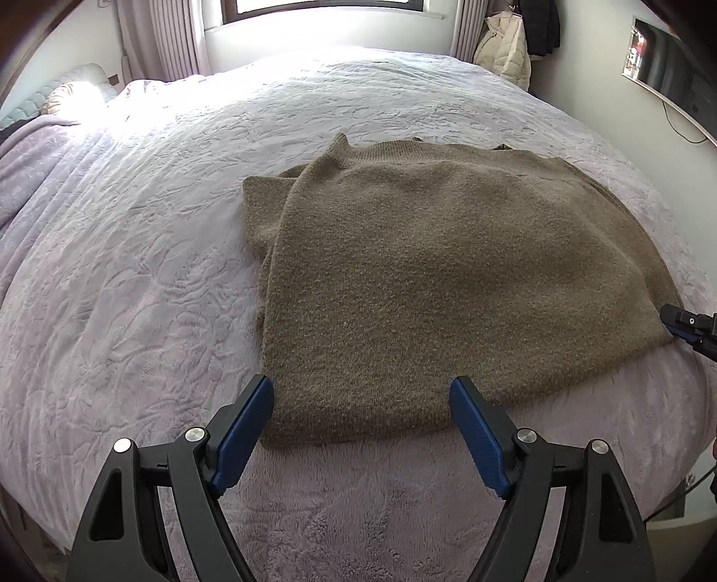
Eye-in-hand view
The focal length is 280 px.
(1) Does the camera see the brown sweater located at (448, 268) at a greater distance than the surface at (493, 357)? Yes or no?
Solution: yes
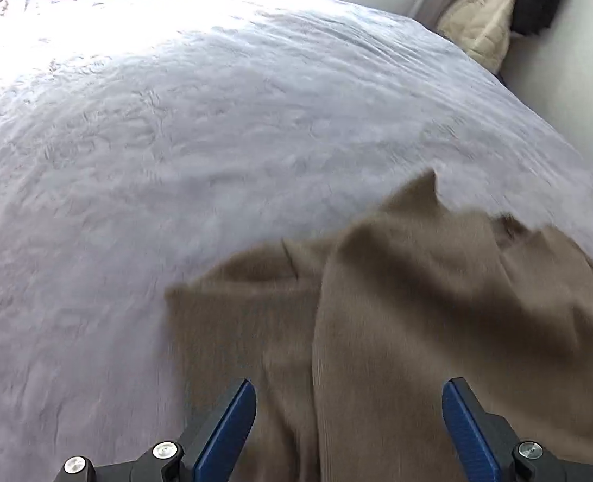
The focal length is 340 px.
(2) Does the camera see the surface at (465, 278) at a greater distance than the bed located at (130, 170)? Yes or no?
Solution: no
